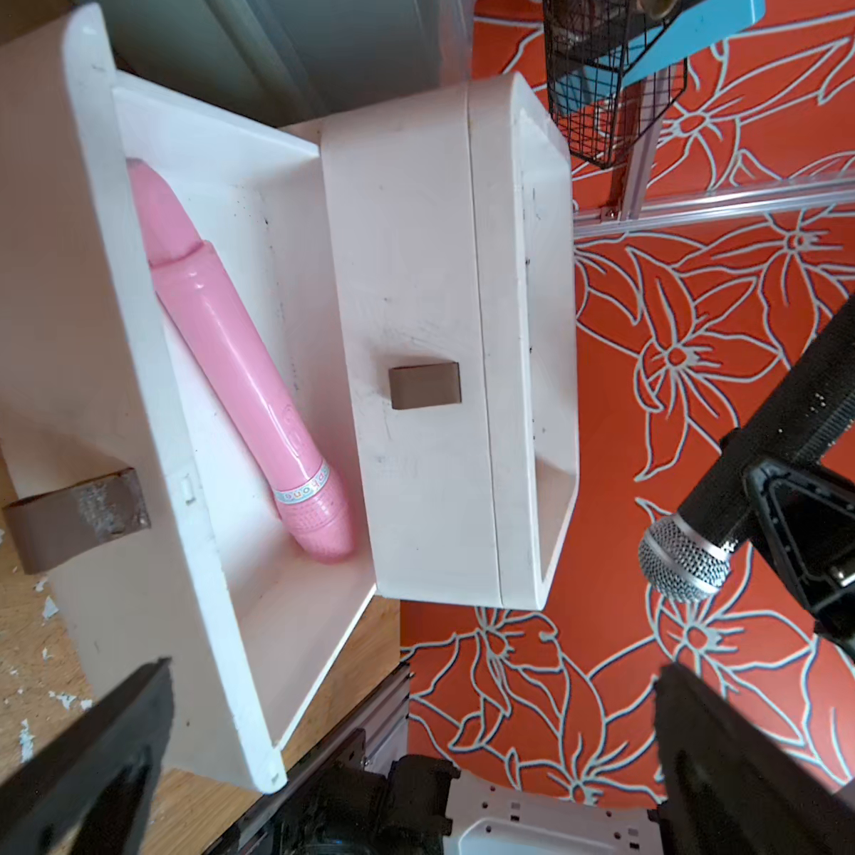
In the gripper's forward direction, the gap from the tips to the pink microphone at pixel column 197, row 292 measures sixteen centimetres.
The left-right offset of the pink microphone at pixel column 197, row 292 with respect to the end effector is ten centimetres left.
The vertical component of the pink microphone at pixel column 197, row 292's offset from the gripper axis, in the wrist image, is four centimetres up.
